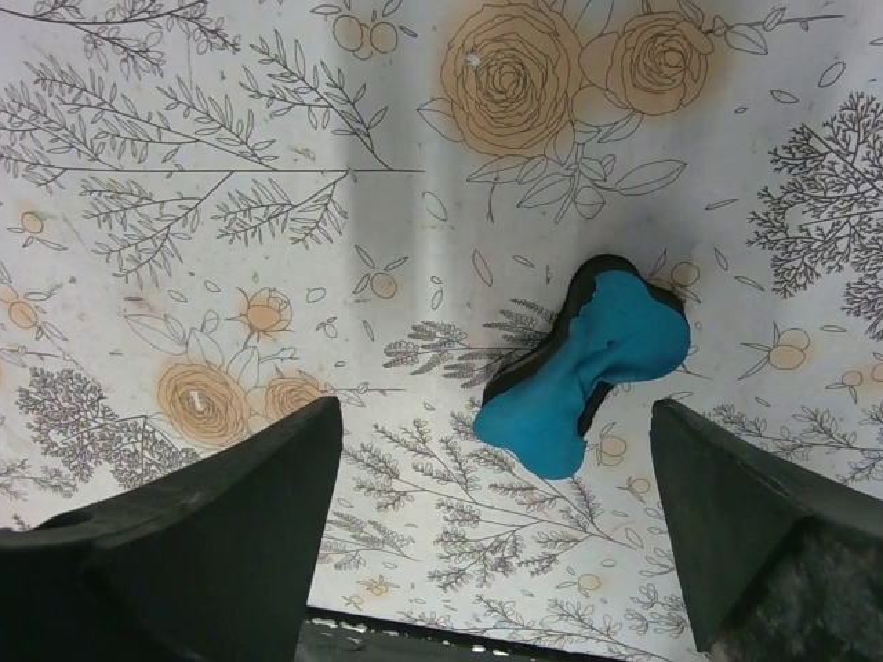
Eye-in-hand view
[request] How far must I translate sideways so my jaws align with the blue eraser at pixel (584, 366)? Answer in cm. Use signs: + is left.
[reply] -2.6
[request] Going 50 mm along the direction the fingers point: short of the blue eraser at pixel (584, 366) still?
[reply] nope
